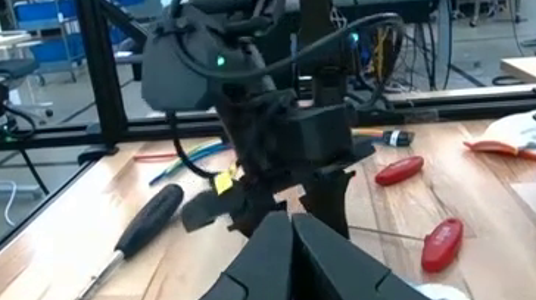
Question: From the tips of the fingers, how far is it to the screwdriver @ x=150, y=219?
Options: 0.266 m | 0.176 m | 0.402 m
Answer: 0.402 m

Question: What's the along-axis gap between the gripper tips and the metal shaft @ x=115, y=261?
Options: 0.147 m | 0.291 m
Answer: 0.291 m

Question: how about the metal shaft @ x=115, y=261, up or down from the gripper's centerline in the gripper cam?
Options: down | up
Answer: down

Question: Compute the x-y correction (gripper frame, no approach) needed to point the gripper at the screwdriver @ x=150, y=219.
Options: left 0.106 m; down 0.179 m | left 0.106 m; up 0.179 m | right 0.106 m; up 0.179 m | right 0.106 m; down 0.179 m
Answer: left 0.106 m; down 0.179 m

